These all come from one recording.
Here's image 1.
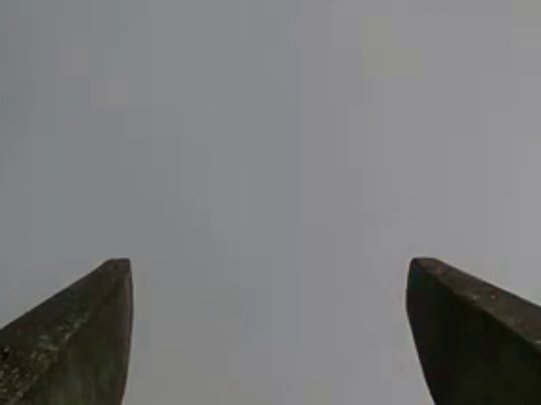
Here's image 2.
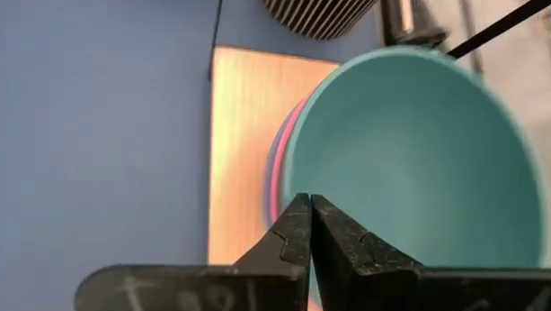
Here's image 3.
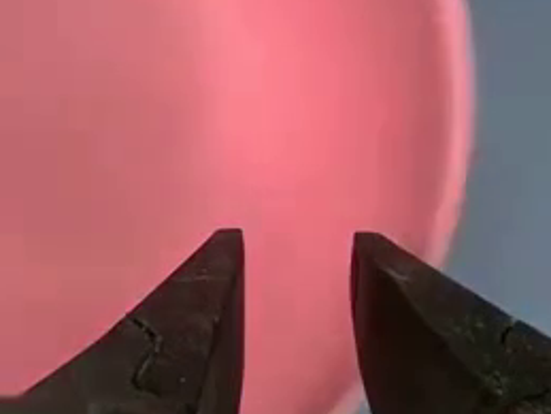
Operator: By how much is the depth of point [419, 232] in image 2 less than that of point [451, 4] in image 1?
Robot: 11 cm
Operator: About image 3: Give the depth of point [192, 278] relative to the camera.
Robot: Approx. 9 cm
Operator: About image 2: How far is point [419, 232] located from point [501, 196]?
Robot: Approx. 5 cm
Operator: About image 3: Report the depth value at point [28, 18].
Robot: Approx. 16 cm
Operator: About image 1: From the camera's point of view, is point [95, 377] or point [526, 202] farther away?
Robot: Point [526, 202]
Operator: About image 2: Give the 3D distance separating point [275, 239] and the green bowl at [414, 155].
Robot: Approx. 16 cm
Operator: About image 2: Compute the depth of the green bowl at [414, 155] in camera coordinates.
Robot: Approx. 19 cm
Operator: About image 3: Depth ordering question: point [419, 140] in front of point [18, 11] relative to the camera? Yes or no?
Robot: Yes
